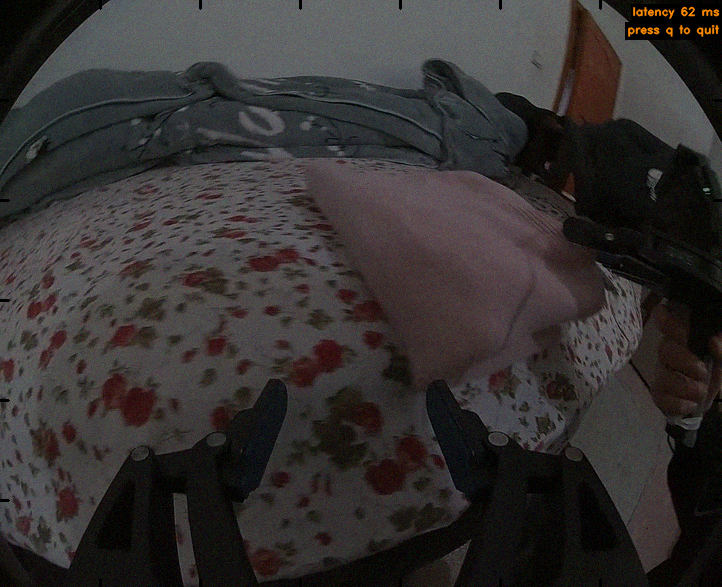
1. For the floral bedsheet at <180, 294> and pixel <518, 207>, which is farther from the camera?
Pixel <518, 207>.
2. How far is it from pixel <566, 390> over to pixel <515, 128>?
0.755 m.
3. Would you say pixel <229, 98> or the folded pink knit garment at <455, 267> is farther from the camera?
Pixel <229, 98>.
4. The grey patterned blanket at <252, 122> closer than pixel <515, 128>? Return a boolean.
True
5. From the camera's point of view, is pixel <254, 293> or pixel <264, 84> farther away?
Pixel <264, 84>.
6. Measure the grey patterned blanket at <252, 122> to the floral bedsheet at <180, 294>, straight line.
0.433 m.
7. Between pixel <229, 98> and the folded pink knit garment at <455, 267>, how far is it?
0.572 m.
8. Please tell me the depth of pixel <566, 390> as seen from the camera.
0.197 m.
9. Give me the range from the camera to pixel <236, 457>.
0.067 m.
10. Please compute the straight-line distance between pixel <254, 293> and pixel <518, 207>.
0.233 m.
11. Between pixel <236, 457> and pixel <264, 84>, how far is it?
0.730 m.
